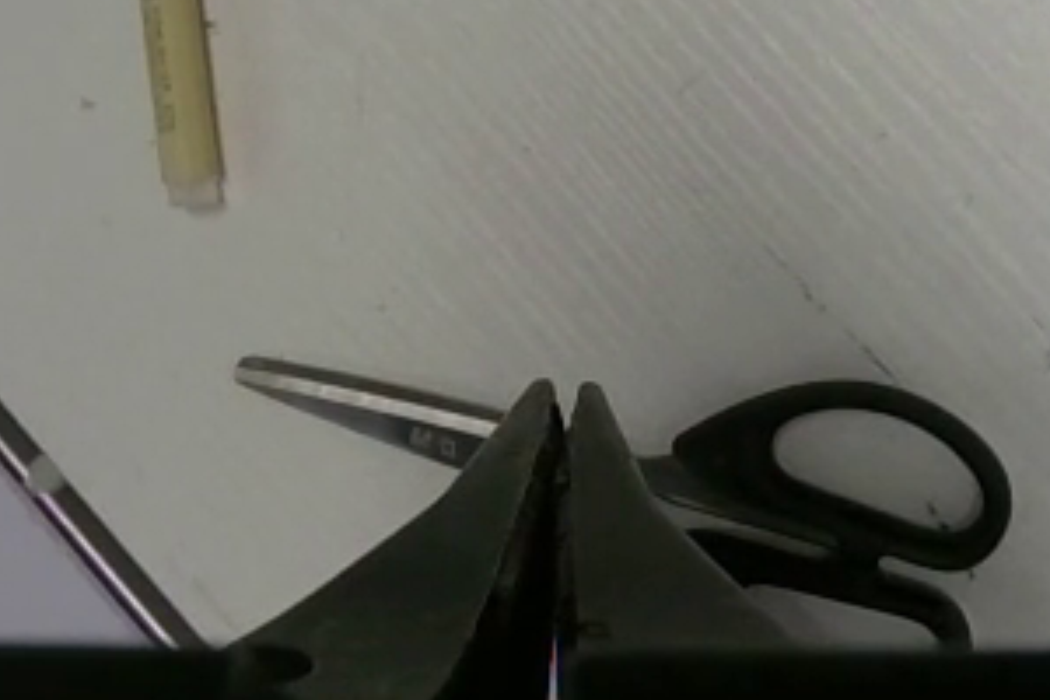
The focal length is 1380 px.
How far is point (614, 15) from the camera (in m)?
0.256
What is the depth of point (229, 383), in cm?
29.3
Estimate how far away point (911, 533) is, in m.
0.250
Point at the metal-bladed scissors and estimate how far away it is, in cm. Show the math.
Location: (726, 474)
Endpoints: (676, 442), (998, 539)
Apparent span = sqrt((998 - 676)**2 + (539 - 442)**2) = 336 px
Actual span ~ 6.1 cm
Depth = focal length * actual span / apparent span = 1380 * 6.1 / 336 = 25.1 cm
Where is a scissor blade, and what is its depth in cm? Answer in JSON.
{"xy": [446, 428], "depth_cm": 27.6}
